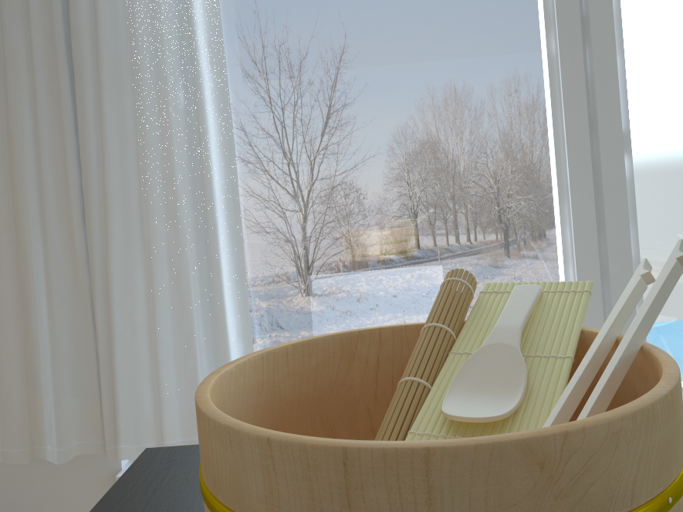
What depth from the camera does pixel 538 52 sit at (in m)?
1.87

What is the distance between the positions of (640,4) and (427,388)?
165cm

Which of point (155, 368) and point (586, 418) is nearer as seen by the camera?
point (586, 418)

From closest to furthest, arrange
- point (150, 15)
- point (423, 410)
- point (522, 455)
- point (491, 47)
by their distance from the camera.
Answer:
point (522, 455) → point (423, 410) → point (150, 15) → point (491, 47)

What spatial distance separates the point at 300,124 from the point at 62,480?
1183mm

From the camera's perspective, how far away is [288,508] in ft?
1.37

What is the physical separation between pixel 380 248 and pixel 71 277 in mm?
834

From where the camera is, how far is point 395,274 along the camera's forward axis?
193 centimetres

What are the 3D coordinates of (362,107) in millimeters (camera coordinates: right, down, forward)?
(59, -416, 1898)

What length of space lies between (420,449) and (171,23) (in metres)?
1.61

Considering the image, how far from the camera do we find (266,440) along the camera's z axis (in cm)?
42

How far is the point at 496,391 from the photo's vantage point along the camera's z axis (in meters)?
0.59

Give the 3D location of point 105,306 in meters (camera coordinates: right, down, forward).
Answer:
(-0.60, 0.13, 1.76)

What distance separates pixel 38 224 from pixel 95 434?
57 centimetres

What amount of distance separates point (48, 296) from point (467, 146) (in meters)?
1.20

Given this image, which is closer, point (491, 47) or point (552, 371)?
point (552, 371)

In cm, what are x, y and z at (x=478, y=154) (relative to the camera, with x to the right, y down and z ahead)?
(38, -29, 190)

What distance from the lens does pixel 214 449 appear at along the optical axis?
47 cm

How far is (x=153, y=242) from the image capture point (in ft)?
5.73

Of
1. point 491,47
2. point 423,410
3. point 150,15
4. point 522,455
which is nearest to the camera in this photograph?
point 522,455

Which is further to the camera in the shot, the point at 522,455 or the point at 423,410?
the point at 423,410

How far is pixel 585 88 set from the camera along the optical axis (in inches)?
72.4

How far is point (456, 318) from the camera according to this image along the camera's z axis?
70 cm
